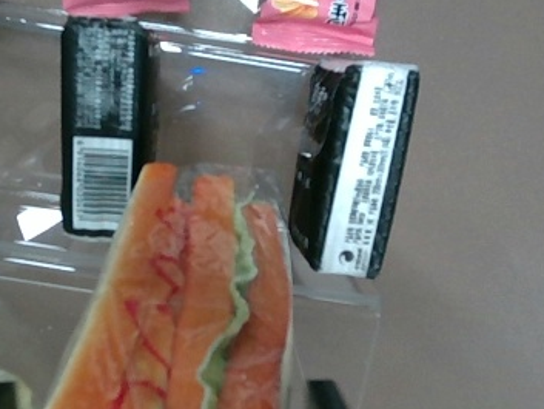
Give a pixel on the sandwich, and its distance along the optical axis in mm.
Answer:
(167, 392), 124 mm

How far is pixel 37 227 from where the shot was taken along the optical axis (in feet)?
1.10

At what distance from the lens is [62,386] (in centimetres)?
12.1

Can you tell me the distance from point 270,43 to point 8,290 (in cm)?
21.1

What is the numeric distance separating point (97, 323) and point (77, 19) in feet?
0.34

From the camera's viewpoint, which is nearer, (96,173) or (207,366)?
(207,366)

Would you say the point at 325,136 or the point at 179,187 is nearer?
the point at 179,187

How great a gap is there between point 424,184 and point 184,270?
0.778 feet

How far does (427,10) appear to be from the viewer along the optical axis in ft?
1.11

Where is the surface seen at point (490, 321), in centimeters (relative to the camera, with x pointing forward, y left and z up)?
(38.5, -13.4, -7.2)

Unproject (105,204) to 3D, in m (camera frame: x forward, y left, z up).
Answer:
(0.200, 0.057, 0.000)

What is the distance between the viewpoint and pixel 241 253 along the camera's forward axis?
0.539 ft

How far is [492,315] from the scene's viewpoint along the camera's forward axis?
384mm

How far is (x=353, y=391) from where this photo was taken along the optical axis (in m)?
0.38

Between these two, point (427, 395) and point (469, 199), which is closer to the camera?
point (469, 199)

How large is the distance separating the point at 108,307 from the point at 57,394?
0.082 ft

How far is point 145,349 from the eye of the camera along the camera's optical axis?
13.2 centimetres

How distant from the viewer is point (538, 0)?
345 mm
